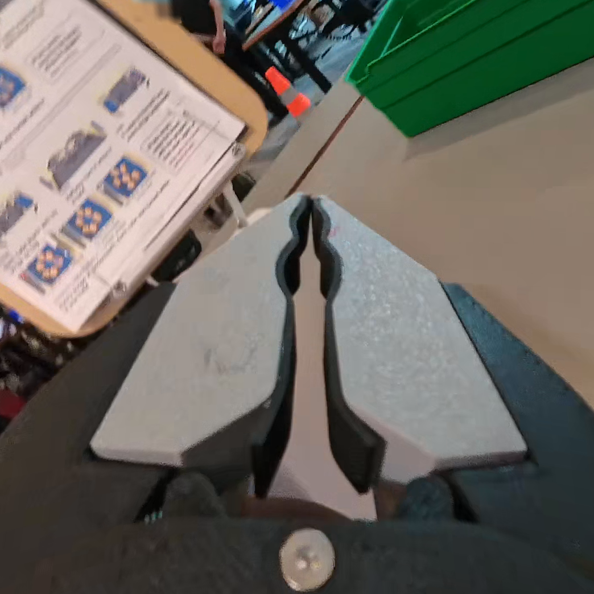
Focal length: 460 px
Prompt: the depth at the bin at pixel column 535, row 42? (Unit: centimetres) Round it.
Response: Roughly 36 cm from the viewpoint.

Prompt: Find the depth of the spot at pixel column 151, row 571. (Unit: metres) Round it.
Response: 0.05 m, roughly.

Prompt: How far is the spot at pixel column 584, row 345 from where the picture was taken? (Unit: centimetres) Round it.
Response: Close to 24 cm.

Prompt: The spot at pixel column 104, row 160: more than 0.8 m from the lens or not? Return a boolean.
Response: False

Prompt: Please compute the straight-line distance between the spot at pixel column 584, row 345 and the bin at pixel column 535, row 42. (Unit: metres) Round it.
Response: Just about 0.28 m.

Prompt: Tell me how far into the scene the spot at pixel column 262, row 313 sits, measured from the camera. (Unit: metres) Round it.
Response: About 0.09 m from the camera.

